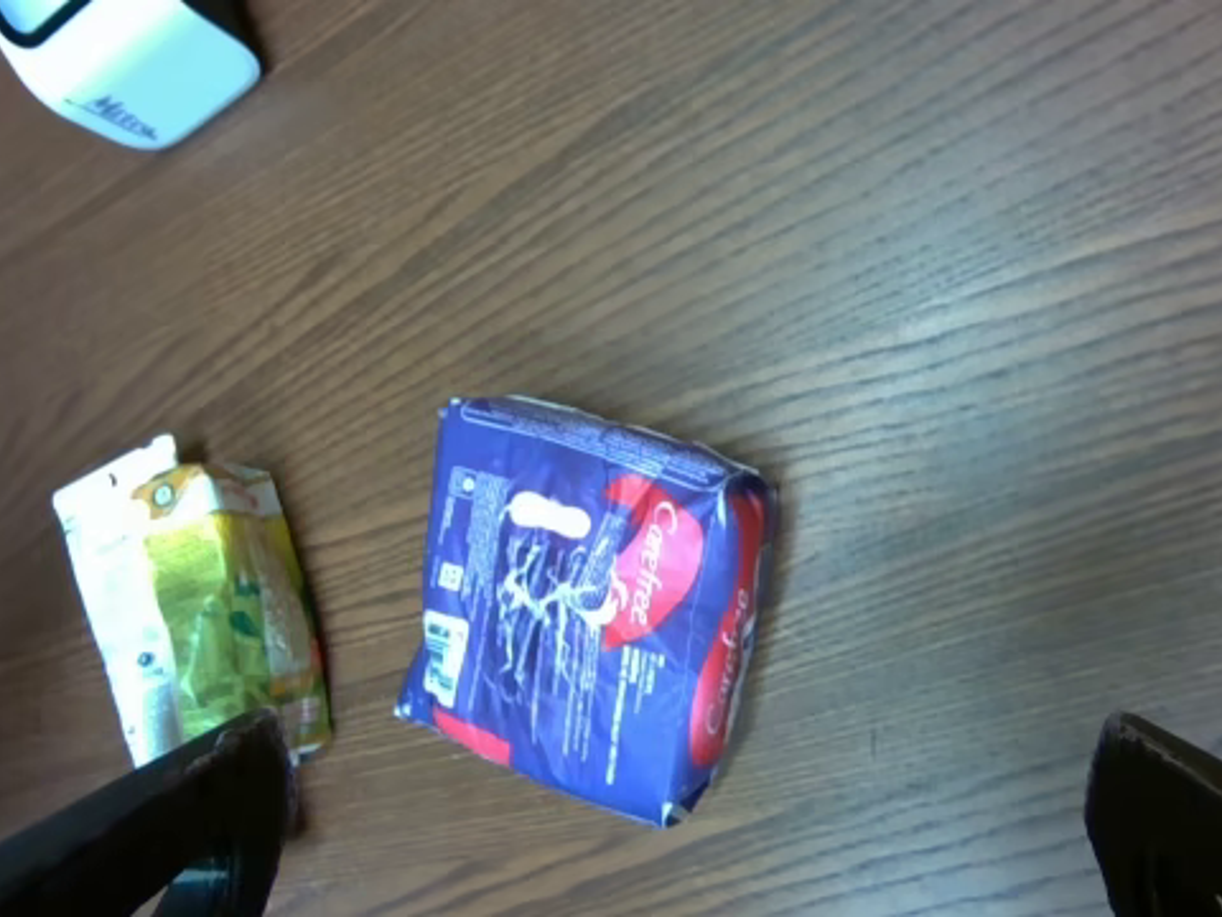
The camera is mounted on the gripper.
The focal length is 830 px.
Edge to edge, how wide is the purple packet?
0.121 m.
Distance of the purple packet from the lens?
0.275 m.
